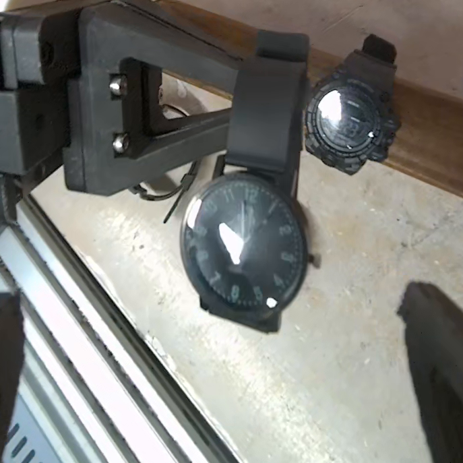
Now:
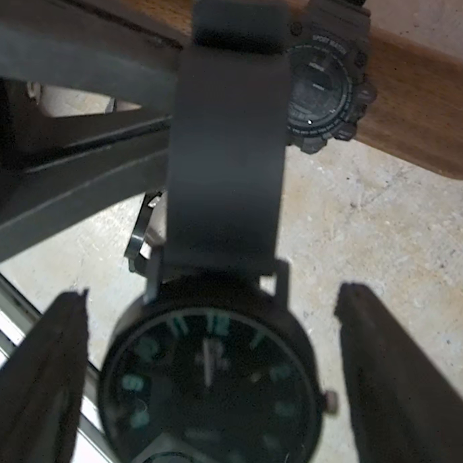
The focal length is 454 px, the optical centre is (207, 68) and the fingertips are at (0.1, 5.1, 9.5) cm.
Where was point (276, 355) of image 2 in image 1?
[283, 218]
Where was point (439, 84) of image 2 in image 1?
[453, 121]
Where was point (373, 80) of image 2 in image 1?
[400, 117]
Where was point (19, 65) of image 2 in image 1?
[163, 60]
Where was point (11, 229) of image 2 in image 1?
[146, 160]
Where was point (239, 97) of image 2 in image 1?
[272, 73]
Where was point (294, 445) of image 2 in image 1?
[290, 283]
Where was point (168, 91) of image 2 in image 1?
[233, 78]
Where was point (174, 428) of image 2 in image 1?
[221, 264]
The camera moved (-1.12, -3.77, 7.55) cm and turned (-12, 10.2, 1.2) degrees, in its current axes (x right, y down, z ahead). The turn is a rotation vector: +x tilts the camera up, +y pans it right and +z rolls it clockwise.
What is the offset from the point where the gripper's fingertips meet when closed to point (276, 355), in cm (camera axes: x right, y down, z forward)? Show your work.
Match in image 1: (283, 218)
Lens distortion: small
Without the rotation = (283, 218) rotated by (12, -10.2, -1.2) degrees = (202, 116)
Shift in y = 116 - 355 = -239 px
Pixels from centre = 116 - 68 = 48 px
Depth = (focal length * move down - pixels from centre * move ahead) / shift = (454 * (-3.77) - 48 * 7.55) / (-239) = (-1711.58 - 362.4) / (-239) = -2073.98 / (-239) = 8.7 cm
Right of the camera: about 1.3 cm
Down from the camera: about 5.1 cm
Offset = (right, down, depth) - fingertips = (1.3, 5.1, 8.7) - (0.1, 5.1, 9.5) = (1.2, 0.0, -0.8) cm
Is that point where the fingertips would close? yes
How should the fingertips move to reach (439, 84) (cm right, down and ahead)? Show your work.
Match in image 1: (453, 121)
Lens distortion: small
Without the rotation = (453, 121) rotated by (12, -10.2, -1.2) degrees = (356, 21)
Shift in x = 356 - 439 = -83 px
Pixels from centre = 356 - 207 = 149 px
Depth = (focal length * move right - pixels from centre * move ahead) / shift = (454 * (-1.12) - 149 * 7.55) / (-83) = (-508.48 - 1124.95) / (-83) = -1633.43 / (-83) = 19.7 cm
Right of the camera = (x - centre x) * depth / focal length = (439 - 207) * 19.7 / 454 = 10.1 cm
Down from the camera = (y - centre y) * depth / focal length = (84 - 68) * 19.7 / 454 = 0.7 cm
Offset = (right, down, depth) - fingertips = (10.1, 0.7, 19.7) - (0.1, 5.1, 9.5) = (10.0, -4.4, 10.2) cm
Is that point where the fingertips would close? no
